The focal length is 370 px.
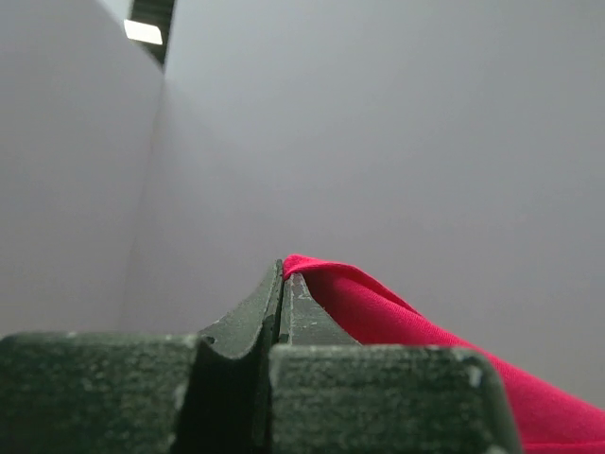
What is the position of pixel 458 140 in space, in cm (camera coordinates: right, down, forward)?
(29.5, -16.6, 68.7)

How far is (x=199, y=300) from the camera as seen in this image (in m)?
0.685

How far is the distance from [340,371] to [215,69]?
76.0 centimetres

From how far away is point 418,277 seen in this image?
68.3cm

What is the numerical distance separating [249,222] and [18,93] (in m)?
0.388

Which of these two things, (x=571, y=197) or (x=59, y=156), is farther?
(x=571, y=197)

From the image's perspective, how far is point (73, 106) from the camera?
46.7cm

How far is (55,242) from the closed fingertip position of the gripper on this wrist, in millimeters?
450

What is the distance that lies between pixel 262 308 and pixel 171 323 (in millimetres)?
648

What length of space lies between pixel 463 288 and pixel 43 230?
0.666 m

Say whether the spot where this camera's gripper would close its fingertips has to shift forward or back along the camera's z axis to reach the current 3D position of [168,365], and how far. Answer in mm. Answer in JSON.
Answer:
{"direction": "back", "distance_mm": 117}

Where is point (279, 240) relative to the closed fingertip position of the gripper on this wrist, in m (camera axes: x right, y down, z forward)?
(-0.034, 0.003, 0.538)

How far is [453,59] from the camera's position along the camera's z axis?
2.274 feet

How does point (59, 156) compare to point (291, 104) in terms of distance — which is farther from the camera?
point (291, 104)

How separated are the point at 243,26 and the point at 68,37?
35.0 centimetres

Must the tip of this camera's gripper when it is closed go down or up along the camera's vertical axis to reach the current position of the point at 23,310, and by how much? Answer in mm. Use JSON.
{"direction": "down", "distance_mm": 80}

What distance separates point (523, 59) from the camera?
690 mm

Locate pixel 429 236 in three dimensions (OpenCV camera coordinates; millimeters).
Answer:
(238, 14, 684)

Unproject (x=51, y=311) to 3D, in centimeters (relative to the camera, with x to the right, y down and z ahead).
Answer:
(-33.1, 10.9, 48.5)

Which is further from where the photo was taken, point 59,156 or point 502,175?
point 502,175

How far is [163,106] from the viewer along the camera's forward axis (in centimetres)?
70.1

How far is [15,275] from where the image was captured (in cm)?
41.8

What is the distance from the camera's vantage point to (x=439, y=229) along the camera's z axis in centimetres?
68.4

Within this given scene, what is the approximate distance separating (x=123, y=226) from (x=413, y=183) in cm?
52.7

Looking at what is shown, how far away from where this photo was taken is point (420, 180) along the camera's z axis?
686mm

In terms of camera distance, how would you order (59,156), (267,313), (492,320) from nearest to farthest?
(267,313) → (59,156) → (492,320)

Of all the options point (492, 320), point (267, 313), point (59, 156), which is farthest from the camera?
point (492, 320)
